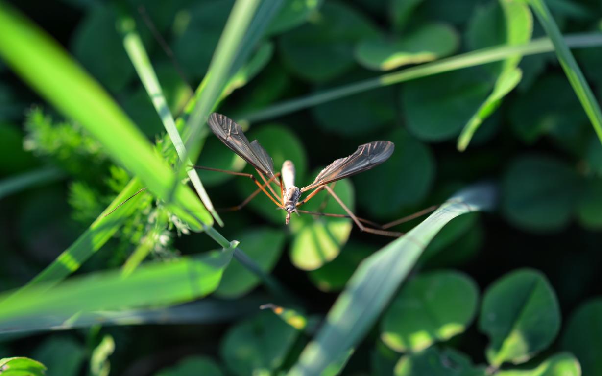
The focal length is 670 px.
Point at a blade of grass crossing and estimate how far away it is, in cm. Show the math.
Position in the image: (161, 103)
Edges: (121, 18), (219, 224)
Size in the image = √((219 - 121)² + (224 - 18)²) = 228 px
Actual size ≈ 4.4 cm
Depth = focal length × actual size / size in the image = 670 × 4.4 / 228 = 12.9 cm
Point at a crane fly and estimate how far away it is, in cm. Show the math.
Position in the image: (288, 175)
Edges: (141, 189), (434, 206)
Size in the image = √((434 - 141)² + (206 - 189)²) = 293 px
Actual size ≈ 5.3 cm
Depth = focal length × actual size / size in the image = 670 × 5.3 / 293 = 12.1 cm
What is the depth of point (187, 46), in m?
0.15
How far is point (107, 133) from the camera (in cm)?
8.0
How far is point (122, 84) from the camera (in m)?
0.15
